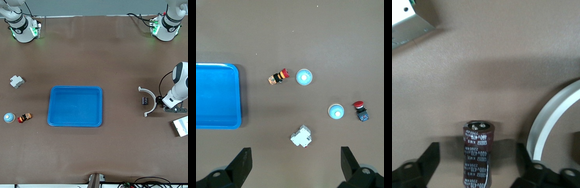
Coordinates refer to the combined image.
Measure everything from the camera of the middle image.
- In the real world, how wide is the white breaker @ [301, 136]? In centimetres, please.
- The real-world width of the white breaker @ [301, 136] is close to 8.4 centimetres.
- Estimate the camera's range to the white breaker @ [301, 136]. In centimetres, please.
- From the lens, the white breaker @ [301, 136] is about 61.2 centimetres away.
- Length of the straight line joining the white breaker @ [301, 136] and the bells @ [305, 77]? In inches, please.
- Measured in 3D, the distance from the white breaker @ [301, 136] to the bells @ [305, 77] is 9.5 inches.
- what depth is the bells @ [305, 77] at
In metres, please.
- From the viewpoint of this photo, the bells @ [305, 77] is 0.568 metres away.
